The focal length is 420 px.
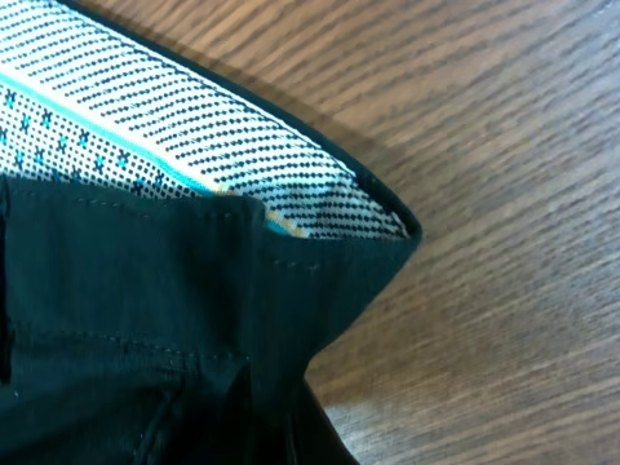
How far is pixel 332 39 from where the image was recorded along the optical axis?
8.3 cm

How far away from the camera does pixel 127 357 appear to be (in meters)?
0.10

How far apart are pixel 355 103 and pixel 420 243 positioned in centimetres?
3.1

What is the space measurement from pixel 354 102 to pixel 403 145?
13 mm

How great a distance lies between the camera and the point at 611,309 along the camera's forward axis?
0.09m

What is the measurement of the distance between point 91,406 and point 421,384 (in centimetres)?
7.9

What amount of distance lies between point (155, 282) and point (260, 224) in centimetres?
2.8

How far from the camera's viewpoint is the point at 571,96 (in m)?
0.08

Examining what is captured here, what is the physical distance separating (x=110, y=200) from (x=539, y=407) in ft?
0.34

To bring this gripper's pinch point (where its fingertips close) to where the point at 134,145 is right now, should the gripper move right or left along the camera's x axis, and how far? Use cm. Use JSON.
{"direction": "left", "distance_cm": 3.0}

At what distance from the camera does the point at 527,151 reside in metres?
0.08

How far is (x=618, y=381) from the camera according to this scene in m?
0.09

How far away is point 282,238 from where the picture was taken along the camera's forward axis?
0.290ft

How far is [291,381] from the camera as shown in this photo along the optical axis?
0.08 metres

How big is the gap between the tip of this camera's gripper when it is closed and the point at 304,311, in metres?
0.02

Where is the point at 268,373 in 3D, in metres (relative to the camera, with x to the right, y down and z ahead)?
(-0.009, 0.029, 0.085)

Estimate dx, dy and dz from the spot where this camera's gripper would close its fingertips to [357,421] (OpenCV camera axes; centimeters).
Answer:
(1.8, 0.9, 0.2)

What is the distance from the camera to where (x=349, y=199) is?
0.09m

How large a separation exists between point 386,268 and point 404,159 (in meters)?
0.02

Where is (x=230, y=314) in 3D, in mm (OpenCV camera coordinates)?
(-18, 18, 91)

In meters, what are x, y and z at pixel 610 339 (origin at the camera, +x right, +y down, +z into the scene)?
(0.059, 0.021, 0.087)
